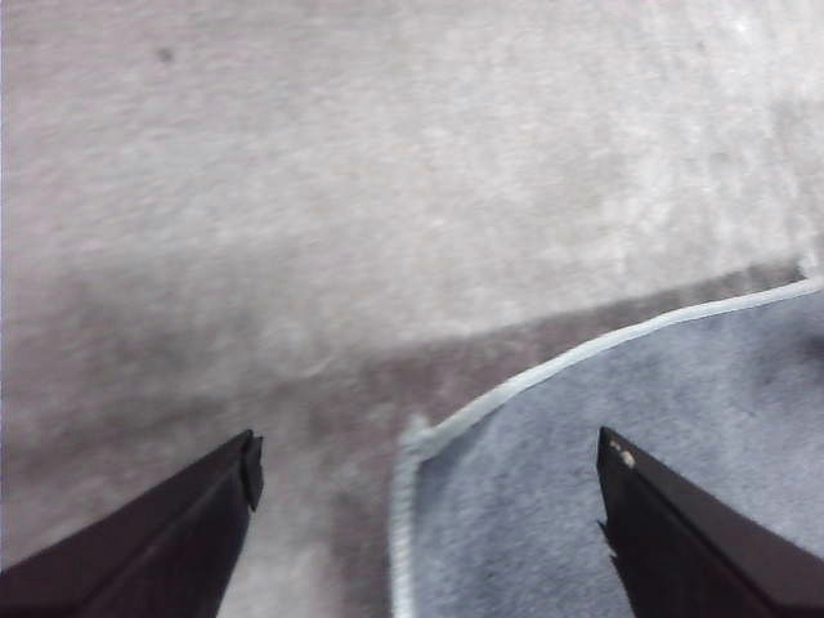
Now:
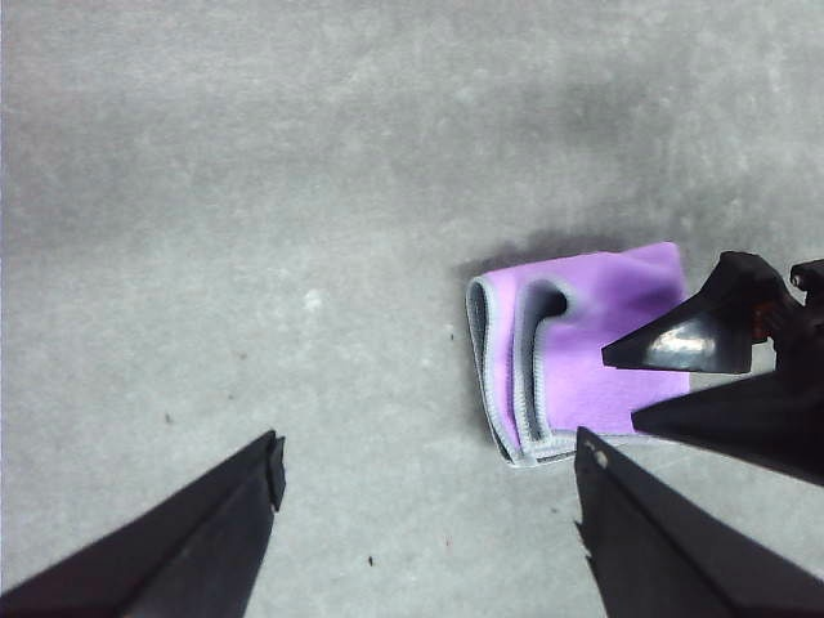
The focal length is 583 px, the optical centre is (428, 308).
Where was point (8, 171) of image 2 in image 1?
out of view
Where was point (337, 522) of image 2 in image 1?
out of view
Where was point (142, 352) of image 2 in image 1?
out of view
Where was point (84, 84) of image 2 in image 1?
out of view
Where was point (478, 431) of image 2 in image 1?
out of view
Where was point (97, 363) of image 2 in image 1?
out of view
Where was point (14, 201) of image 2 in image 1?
out of view
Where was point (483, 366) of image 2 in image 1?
out of view
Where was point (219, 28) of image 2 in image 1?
out of view
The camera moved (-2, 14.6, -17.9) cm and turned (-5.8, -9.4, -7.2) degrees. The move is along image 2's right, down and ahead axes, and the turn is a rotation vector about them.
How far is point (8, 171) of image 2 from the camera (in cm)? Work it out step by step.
Same point in image 1: out of view, so can't triangulate
Estimated depth ≈ 25.2 cm
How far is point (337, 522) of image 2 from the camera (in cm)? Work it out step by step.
Same point in image 1: out of view, so can't triangulate
Estimated depth ≈ 30.0 cm
